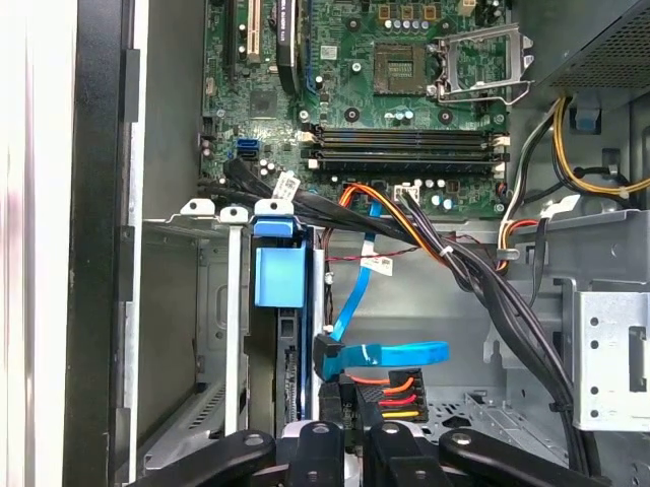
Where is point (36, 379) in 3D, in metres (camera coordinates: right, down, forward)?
(-0.242, 0.112, 0.337)

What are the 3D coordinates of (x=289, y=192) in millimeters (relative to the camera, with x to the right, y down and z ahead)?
(-20, -35, 252)

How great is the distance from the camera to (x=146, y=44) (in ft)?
0.563

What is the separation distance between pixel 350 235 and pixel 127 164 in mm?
195

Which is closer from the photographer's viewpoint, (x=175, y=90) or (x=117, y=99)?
(x=117, y=99)

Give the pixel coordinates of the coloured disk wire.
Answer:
(394, 392)

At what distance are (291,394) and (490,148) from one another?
23.8cm

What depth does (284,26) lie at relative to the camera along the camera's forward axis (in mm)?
256

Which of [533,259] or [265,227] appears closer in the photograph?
[265,227]

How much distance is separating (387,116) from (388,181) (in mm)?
55

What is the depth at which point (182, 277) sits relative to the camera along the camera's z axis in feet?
0.967

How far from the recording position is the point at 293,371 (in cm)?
18.4

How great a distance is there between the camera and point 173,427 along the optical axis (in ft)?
0.738

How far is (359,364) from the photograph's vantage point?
15.2cm

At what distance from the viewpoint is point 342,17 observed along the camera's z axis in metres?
0.327

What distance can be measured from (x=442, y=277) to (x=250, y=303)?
0.665 ft

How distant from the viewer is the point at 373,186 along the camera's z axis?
0.300 meters

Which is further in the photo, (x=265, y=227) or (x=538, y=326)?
(x=538, y=326)
